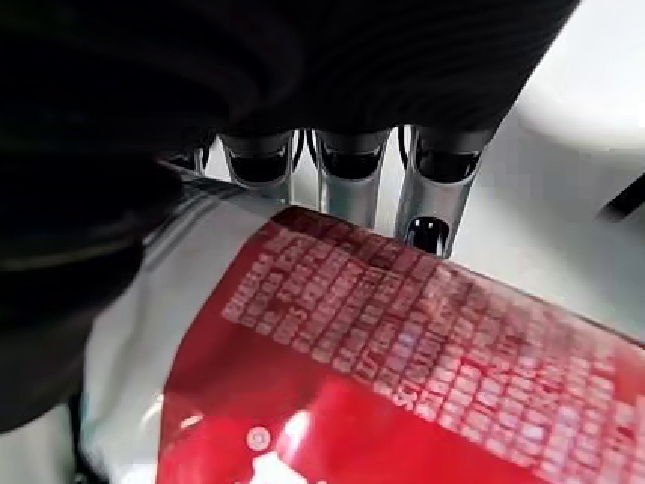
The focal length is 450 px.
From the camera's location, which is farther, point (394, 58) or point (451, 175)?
point (451, 175)

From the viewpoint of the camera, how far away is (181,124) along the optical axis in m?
0.052

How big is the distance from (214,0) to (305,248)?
0.146 feet

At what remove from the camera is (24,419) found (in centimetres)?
6.0

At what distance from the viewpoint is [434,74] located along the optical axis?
68 millimetres

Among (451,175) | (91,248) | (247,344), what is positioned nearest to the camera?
(91,248)

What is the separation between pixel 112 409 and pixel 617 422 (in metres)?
0.078

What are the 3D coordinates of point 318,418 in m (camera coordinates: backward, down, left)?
(-0.067, 0.027, 0.001)

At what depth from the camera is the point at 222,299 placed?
76 millimetres

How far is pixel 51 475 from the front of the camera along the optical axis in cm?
6.8

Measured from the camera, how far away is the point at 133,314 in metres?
0.074

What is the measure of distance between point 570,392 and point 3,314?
78 millimetres

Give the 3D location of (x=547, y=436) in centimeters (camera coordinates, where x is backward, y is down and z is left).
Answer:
(-6.4, 2.8, -3.3)

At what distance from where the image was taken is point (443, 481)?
0.061 metres

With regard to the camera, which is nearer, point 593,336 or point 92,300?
point 92,300

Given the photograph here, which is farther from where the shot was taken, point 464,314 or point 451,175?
point 451,175

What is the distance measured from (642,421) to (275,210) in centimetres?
6.9

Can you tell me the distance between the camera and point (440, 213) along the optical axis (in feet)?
0.440

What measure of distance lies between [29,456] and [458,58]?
8.5 cm

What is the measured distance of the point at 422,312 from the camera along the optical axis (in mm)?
76

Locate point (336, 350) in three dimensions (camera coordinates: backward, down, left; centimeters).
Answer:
(-7.2, 1.8, -0.2)

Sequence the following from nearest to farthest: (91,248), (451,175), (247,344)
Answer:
(91,248) < (247,344) < (451,175)
